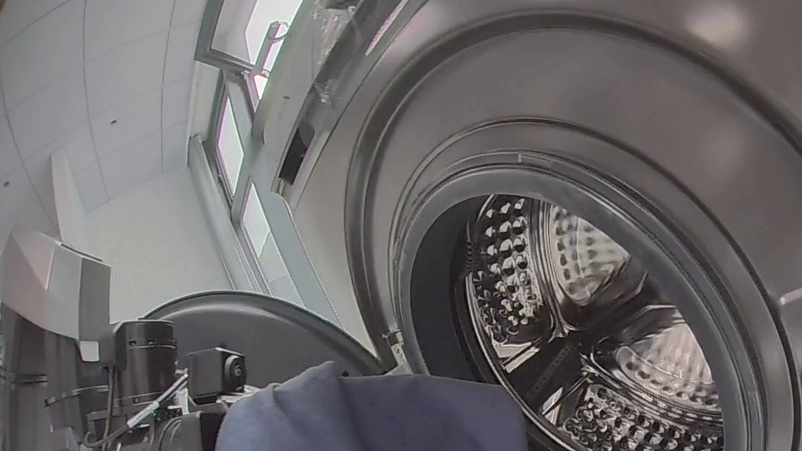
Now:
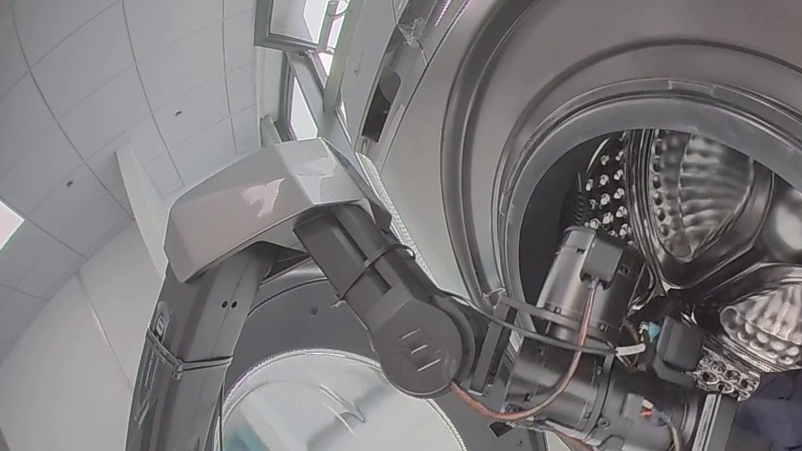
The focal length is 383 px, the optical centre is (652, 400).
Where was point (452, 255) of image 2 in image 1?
[353, 297]
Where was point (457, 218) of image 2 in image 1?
[359, 263]
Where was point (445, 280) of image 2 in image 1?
[349, 321]
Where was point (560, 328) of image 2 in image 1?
moved
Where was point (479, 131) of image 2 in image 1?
[378, 186]
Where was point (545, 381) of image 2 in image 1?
moved
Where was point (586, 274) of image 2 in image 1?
moved
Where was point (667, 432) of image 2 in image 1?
moved
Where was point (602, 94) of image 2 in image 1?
[472, 163]
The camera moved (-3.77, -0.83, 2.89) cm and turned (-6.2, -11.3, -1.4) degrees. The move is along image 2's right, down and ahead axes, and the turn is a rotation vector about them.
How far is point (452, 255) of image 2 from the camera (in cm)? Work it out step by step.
Match in image 1: (353, 297)
Lens distortion: too large to triangulate
Estimated depth ≈ 33.3 cm
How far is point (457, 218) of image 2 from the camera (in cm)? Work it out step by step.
Match in image 1: (359, 263)
Lens distortion: too large to triangulate
Estimated depth ≈ 29.1 cm
